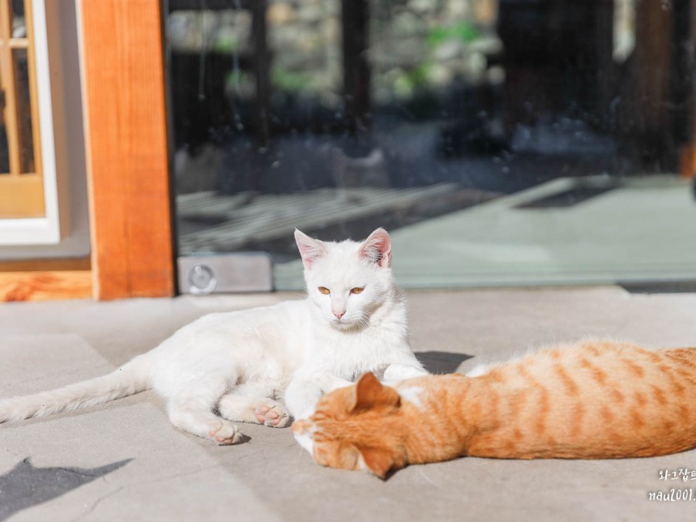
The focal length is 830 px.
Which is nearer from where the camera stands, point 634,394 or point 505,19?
point 634,394

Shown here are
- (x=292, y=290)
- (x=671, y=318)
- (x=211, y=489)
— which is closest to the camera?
(x=211, y=489)

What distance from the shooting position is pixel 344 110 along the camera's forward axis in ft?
16.4

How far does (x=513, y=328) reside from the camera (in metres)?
3.89

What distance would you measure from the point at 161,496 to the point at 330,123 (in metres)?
3.16

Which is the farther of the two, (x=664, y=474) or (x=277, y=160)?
(x=277, y=160)

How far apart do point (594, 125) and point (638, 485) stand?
3211 millimetres

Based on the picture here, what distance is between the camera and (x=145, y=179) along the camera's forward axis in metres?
4.46

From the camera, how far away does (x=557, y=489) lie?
2.22 meters

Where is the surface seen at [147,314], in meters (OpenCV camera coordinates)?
(-1.02, 0.27, 4.26)

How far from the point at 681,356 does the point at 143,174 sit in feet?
9.66

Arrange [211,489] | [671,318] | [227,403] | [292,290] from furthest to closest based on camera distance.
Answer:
[292,290] → [671,318] → [227,403] → [211,489]

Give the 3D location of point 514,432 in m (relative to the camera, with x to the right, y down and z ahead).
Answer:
(0.47, 0.48, 2.31)

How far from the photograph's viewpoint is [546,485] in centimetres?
224

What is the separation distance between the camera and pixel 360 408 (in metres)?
2.26

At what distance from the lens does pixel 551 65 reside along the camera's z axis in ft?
16.3

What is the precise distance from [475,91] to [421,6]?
0.60 metres

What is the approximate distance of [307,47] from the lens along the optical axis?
4.89 meters

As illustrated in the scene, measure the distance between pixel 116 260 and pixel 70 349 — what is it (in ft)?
2.93

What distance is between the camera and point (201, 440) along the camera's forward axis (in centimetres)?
263

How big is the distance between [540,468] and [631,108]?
3276mm

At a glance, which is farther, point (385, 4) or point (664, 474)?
point (385, 4)

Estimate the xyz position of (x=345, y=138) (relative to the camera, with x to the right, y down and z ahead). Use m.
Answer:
(-0.01, -0.75, 5.06)
